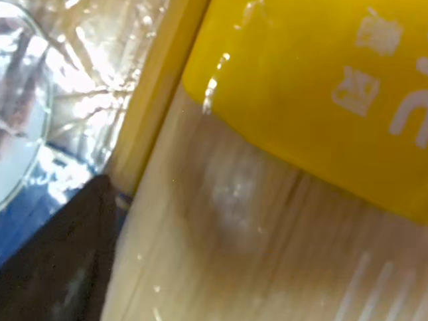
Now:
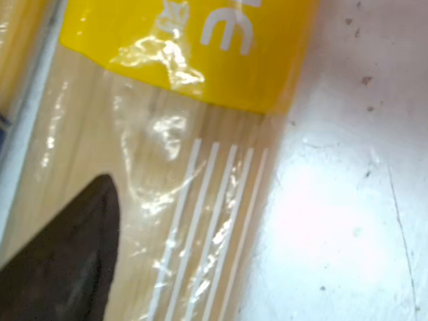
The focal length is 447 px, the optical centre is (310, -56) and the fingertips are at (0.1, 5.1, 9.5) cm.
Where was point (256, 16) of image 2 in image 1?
out of view
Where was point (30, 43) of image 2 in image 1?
[166, 110]
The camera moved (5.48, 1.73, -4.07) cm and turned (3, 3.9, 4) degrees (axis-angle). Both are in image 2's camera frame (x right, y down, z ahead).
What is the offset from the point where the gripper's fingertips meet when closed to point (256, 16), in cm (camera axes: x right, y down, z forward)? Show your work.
In image 1: out of view, so can't triangulate
Depth ≈ 14.6 cm
Right of the camera ≈ -1.8 cm
Down from the camera ≈ 2.2 cm
From the fingertips = (right, down, depth) - fingertips = (-1.8, 2.2, 14.6) - (0.1, 5.1, 9.5) = (-1.9, -2.9, 5.1) cm
Between the fingers? no
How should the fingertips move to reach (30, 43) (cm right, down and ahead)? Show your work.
In image 1: (166, 110)
Lens distortion: small
Corrected for the turn = (166, 110) rotated by (-3, -3.9, -4) degrees = (141, 153)
Parallax in x = 141 - 30 = 111 px
Pixels from centre = 141 - 310 = -169 px
Depth = (focal length · move right - pixels from centre · move ahead) / parallax = (447 · 5.48 - (-169) · (-4.07)) / 111 = (2449.56 - 687.83) / 111 = 1761.73 / 111 = 15.9 cm
Right of the camera ≈ -10.0 cm
Down from the camera ≈ 3.3 cm
From the fingertips = (right, down, depth) - fingertips = (-10.0, 3.3, 15.9) - (0.1, 5.1, 9.5) = (-10.1, -1.8, 6.4) cm
Between the fingers? no
